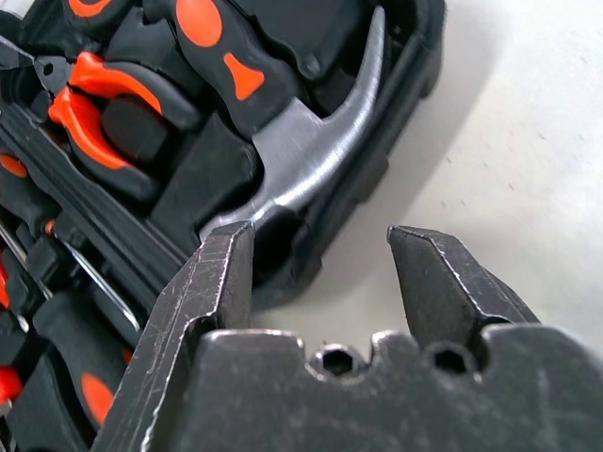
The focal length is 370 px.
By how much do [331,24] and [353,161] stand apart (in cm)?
4.6

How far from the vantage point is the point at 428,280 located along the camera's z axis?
8.6 centimetres

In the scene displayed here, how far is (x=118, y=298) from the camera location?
0.159 meters

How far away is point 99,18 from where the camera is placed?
186 mm

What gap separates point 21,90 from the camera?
21.4 cm

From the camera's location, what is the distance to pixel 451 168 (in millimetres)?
130

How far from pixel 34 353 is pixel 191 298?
0.543 ft

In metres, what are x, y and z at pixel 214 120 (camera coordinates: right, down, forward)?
(-0.032, -0.040, 0.144)

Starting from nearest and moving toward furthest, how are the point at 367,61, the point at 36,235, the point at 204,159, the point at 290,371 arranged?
the point at 290,371, the point at 367,61, the point at 204,159, the point at 36,235

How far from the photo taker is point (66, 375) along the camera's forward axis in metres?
0.162

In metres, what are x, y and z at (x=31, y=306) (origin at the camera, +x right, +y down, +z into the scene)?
(-0.131, 0.041, 0.181)

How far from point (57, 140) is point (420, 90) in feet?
0.583

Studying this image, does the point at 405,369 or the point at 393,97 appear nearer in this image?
the point at 405,369

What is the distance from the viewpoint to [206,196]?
0.465 ft

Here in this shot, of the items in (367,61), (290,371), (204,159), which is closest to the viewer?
(290,371)

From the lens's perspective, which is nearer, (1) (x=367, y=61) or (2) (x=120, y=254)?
(1) (x=367, y=61)

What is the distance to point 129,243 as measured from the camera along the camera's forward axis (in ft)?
0.512

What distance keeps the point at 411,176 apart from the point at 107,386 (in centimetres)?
14.3

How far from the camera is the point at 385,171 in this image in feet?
0.455

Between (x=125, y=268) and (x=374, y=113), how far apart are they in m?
0.115

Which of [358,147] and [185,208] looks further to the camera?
[185,208]

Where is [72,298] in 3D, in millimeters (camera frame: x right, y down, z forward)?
(-104, 35, 172)

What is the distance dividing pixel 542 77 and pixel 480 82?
18 millimetres
